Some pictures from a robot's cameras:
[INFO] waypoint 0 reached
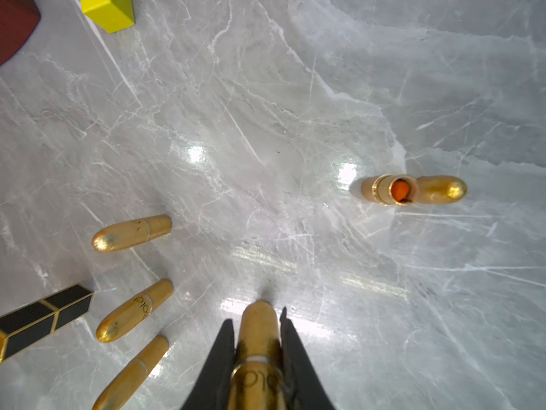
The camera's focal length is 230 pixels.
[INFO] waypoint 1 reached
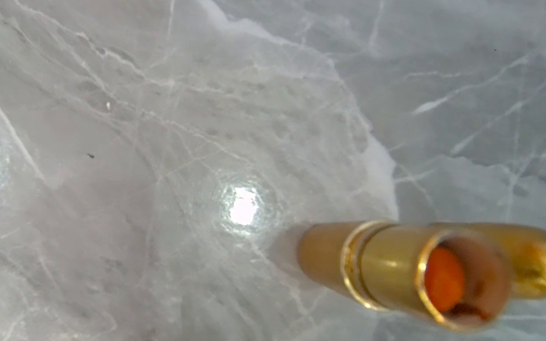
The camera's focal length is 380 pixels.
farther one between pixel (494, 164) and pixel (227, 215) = pixel (494, 164)
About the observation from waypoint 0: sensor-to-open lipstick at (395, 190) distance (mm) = 136
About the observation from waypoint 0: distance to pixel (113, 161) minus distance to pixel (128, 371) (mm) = 40
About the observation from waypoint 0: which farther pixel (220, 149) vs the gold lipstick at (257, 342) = pixel (220, 149)
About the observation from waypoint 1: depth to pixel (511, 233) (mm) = 112
